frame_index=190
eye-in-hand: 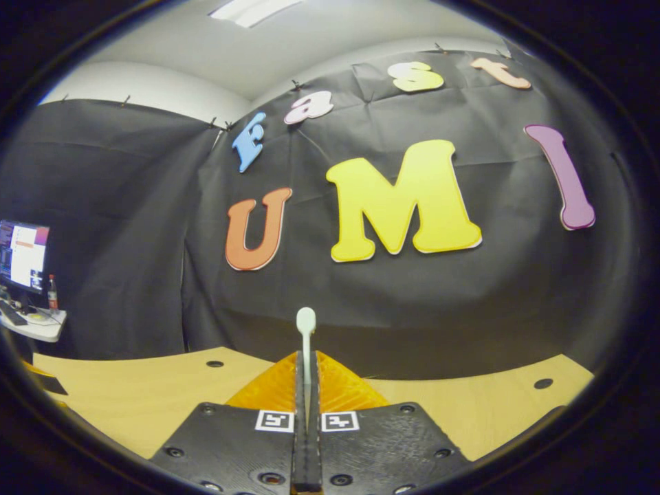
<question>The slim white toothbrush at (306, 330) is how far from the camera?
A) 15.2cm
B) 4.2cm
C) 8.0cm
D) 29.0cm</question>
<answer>A)</answer>
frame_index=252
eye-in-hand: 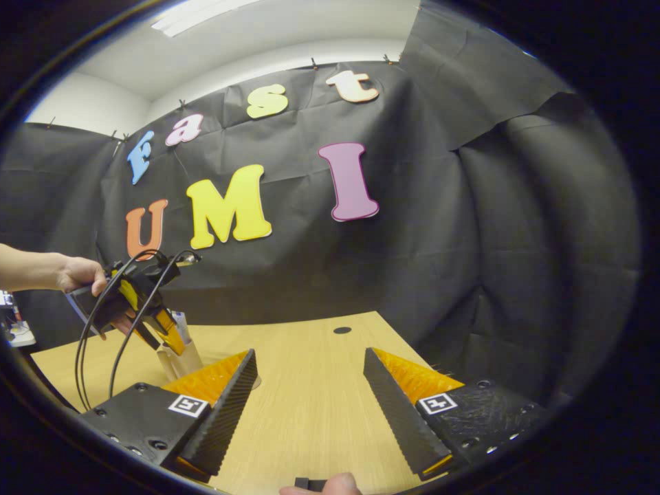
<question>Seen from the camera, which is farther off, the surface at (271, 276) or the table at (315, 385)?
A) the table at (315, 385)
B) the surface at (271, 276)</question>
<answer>B)</answer>
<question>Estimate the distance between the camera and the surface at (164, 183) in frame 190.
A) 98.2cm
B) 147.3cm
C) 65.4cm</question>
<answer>A)</answer>
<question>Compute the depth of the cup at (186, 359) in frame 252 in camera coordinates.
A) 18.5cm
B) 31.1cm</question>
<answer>B)</answer>
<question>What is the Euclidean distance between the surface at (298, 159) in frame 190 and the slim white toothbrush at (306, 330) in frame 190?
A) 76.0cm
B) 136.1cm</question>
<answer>A)</answer>
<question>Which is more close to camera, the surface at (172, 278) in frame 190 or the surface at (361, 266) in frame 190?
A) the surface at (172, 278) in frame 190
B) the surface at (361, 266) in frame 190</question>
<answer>B)</answer>
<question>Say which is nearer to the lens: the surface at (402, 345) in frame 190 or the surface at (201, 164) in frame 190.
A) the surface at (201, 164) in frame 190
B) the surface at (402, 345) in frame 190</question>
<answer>B)</answer>
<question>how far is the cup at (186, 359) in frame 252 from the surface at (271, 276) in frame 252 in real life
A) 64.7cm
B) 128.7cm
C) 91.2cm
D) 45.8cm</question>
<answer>D)</answer>
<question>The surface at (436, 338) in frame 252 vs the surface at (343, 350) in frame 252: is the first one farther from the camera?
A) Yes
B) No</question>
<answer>A)</answer>
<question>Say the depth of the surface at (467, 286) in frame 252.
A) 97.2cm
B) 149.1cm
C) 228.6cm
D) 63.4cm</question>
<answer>D)</answer>
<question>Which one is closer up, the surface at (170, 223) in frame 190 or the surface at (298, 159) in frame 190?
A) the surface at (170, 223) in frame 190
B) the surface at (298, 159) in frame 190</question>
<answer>B)</answer>
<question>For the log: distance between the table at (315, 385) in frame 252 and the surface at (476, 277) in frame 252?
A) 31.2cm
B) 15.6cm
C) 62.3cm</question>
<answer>C)</answer>
